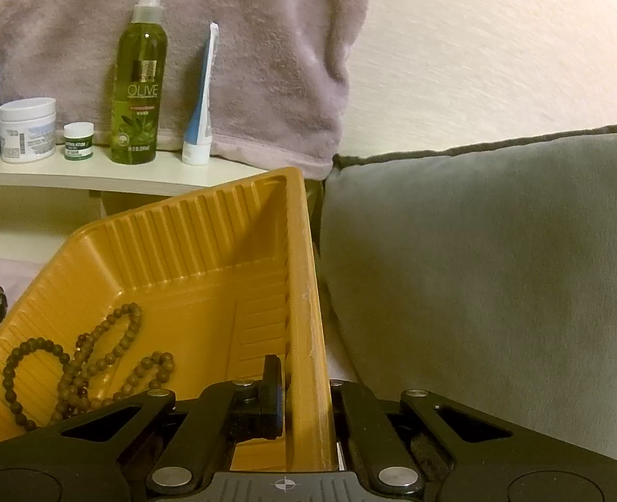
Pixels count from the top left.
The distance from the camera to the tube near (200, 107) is 326 millimeters.
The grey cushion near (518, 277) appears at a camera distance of 199 millimeters.
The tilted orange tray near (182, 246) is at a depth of 307 millimeters.
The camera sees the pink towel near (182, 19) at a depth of 308 millimeters.
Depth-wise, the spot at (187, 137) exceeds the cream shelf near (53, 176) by 58 millimeters.
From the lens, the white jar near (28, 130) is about 282 millimeters away.
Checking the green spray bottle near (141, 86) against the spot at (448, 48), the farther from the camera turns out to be the spot at (448, 48).
